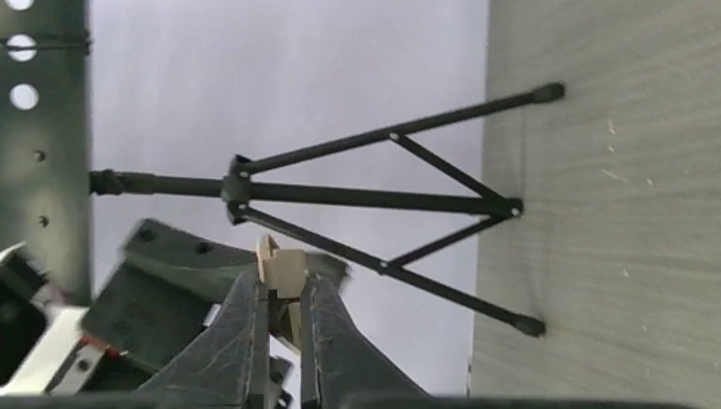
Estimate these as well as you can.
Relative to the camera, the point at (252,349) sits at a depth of 3.7 in.
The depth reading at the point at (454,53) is 32.9 in.
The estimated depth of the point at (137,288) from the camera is 10.9 in.
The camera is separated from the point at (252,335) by 4.0 in.
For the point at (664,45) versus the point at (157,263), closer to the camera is the point at (157,263).
